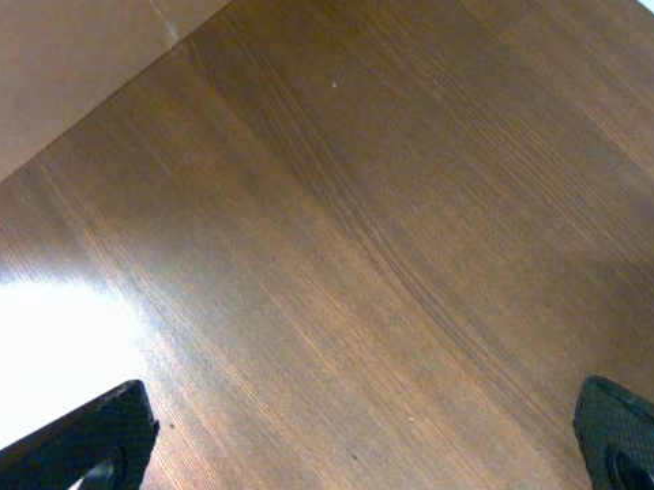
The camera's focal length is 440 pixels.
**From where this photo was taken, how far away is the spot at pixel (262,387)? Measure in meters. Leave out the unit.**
0.44

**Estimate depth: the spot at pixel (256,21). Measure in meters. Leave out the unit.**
0.53

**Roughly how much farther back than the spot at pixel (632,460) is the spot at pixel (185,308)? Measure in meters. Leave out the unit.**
0.40

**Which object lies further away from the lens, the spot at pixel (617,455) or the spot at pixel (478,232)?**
spot at pixel (478,232)

